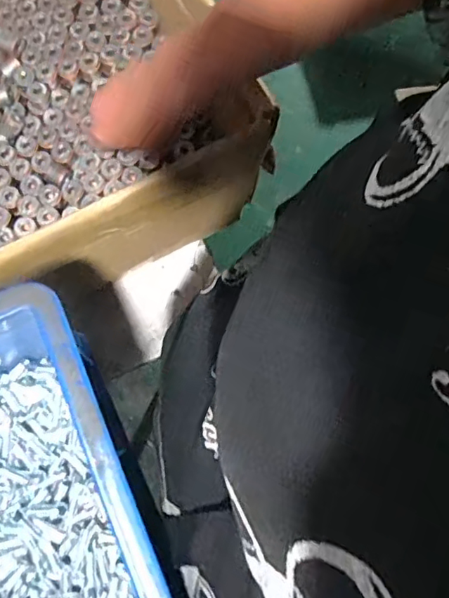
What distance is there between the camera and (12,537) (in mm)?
377

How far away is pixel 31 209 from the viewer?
1.760 ft

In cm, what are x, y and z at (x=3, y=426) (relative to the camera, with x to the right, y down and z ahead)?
(-16.2, 9.0, 38.6)

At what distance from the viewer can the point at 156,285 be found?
2.186 feet

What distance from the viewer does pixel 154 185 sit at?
42.5cm

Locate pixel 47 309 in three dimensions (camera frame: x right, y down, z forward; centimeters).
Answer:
(-10.1, 0.4, 29.5)

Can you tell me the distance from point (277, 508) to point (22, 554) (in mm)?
264

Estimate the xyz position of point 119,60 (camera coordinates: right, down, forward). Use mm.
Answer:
(-117, -264, 555)

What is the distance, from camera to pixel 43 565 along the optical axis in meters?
0.380

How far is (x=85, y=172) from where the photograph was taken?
55.1 cm

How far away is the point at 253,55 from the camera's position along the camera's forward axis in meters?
0.399

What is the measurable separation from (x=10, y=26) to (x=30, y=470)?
0.464 m

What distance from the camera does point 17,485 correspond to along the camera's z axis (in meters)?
0.376

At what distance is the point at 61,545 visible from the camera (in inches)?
15.16

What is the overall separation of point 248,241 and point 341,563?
531mm
